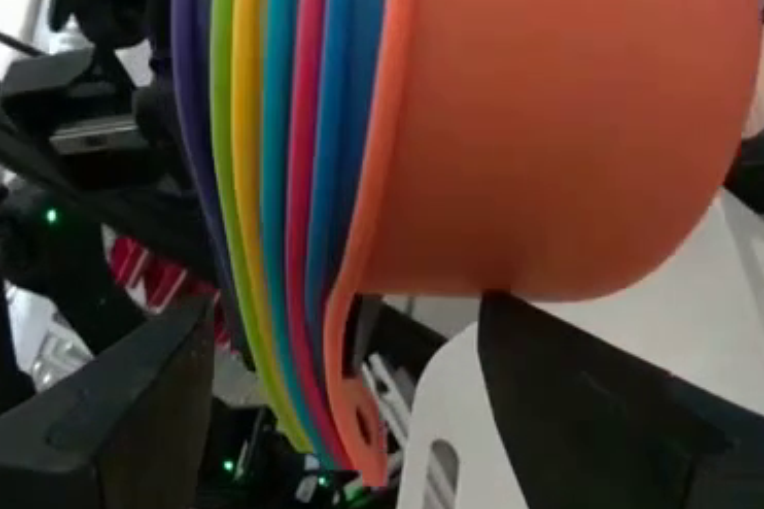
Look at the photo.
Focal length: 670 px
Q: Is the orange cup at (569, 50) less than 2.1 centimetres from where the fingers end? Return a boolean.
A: False
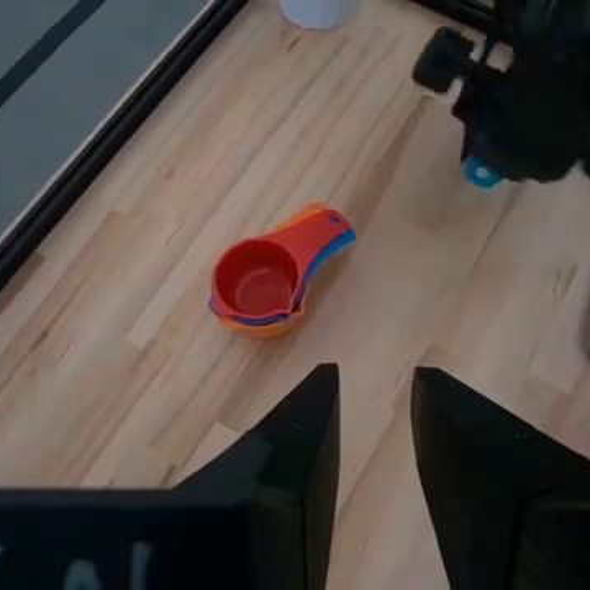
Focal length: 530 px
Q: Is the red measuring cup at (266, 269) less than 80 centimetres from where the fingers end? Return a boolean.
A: True
